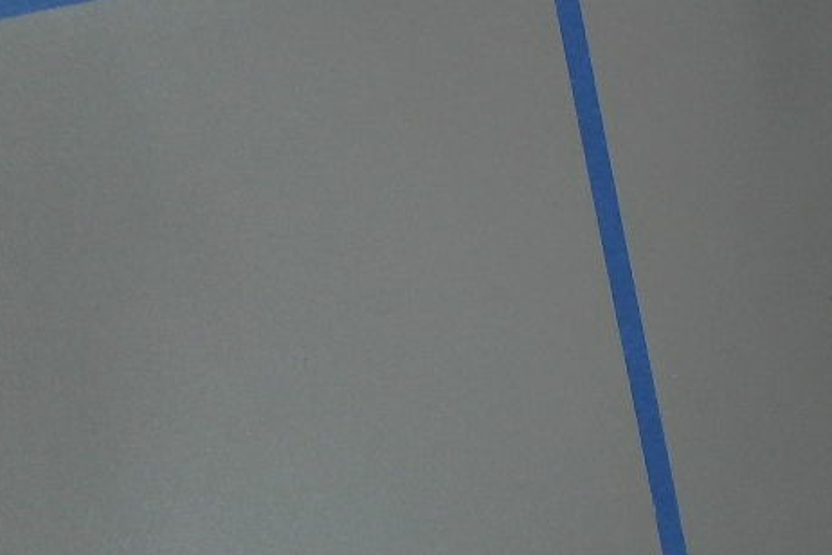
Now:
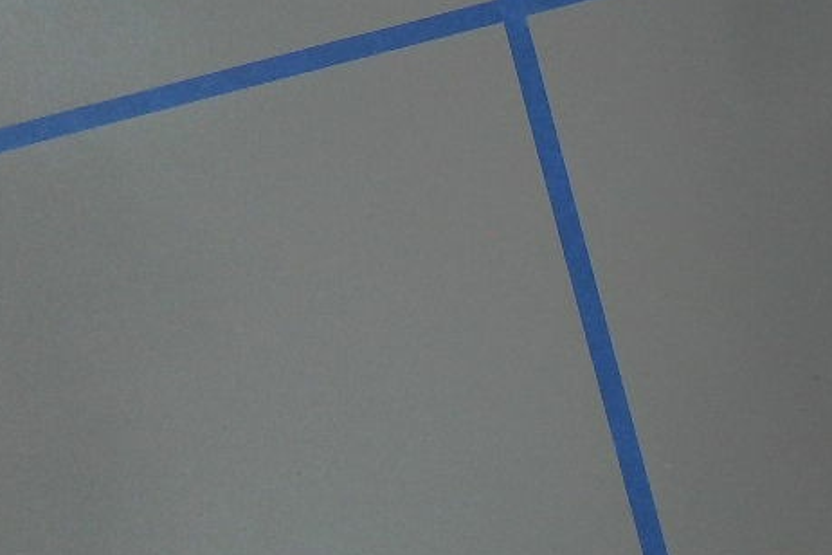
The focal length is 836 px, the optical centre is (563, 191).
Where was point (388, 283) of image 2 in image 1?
[404, 175]
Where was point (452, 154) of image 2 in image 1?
[477, 46]
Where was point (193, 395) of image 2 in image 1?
[202, 274]
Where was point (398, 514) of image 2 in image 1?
[403, 405]
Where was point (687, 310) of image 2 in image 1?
[705, 221]
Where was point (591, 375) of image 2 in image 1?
[604, 280]
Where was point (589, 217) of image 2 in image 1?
[613, 120]
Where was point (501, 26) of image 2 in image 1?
out of view
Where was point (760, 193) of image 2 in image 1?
[789, 107]
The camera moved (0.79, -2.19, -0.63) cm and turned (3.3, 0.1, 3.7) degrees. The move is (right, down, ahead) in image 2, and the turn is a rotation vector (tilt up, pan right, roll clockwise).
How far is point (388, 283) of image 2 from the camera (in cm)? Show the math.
Same point in image 1: (404, 175)
Lens distortion: small
Corrected for the turn = (404, 175) rotated by (-3.3, -0.1, -3.7) degrees = (403, 233)
Shift in y = 233 − 283 = -50 px
Pixels from centre = 233 − 191 = 42 px
Depth = (focal length × move down − pixels from centre × move ahead) ÷ shift = (836 × (-2.19) − 42 × (-0.63)) ÷ (-50) = (-1830.84 − (-26.46)) ÷ (-50) = -1804.38 ÷ (-50) = 36.1 cm
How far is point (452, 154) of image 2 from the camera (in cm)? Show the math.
Same point in image 1: (477, 46)
Lens distortion: small
Corrected for the turn = (477, 46) rotated by (-3.3, -0.1, -3.7) degrees = (469, 101)
Shift in y = 101 − 154 = -53 px
Pixels from centre = 101 − 191 = -90 px
Depth = (focal length × move down − pixels from centre × move ahead) ÷ shift = (836 × (-2.19) − (-90) × (-0.63)) ÷ (-53) = (-1830.84 − 56.7) ÷ (-53) = -1887.54 ÷ (-53) = 35.6 cm
